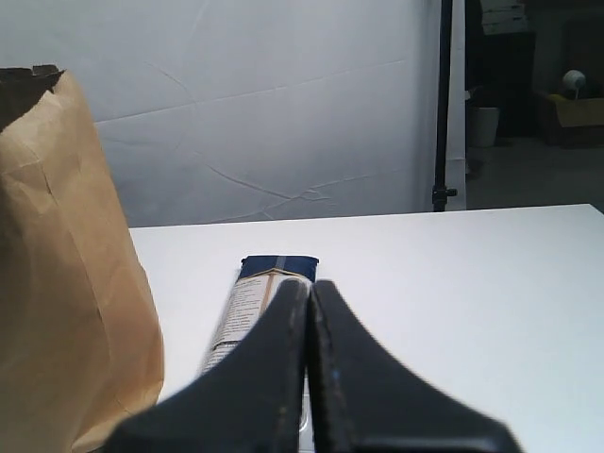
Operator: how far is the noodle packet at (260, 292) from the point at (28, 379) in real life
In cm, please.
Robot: 25.5 cm
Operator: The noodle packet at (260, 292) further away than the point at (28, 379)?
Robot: yes
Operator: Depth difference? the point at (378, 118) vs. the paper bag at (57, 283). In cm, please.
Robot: 66.9 cm
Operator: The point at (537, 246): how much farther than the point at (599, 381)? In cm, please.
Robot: 22.4 cm
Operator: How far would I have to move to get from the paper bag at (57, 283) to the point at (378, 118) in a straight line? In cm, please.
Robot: 77.5 cm
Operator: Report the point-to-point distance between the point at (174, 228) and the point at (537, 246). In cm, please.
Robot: 54.6 cm
